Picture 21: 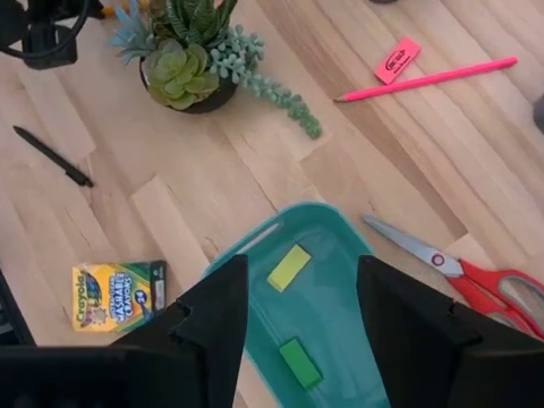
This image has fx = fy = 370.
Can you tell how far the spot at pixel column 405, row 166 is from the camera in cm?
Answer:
36.4 centimeters
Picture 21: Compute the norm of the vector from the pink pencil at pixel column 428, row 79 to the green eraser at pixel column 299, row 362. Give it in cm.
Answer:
30.7 centimeters
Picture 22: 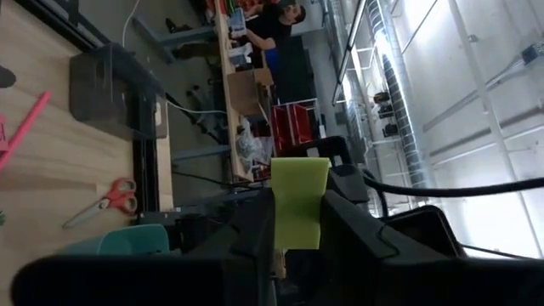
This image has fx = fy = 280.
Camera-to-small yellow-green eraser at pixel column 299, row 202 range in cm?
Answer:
10.1 centimeters
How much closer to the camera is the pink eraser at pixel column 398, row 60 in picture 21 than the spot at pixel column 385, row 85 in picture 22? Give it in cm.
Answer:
403.6 centimeters
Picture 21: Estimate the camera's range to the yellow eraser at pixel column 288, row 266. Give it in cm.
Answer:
37.2 centimeters
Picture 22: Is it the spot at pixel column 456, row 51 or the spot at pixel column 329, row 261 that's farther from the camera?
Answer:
the spot at pixel column 456, row 51
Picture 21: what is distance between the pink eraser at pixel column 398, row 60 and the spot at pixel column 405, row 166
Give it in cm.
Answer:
10.7 centimeters
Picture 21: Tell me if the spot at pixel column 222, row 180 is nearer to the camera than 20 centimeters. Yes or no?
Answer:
no
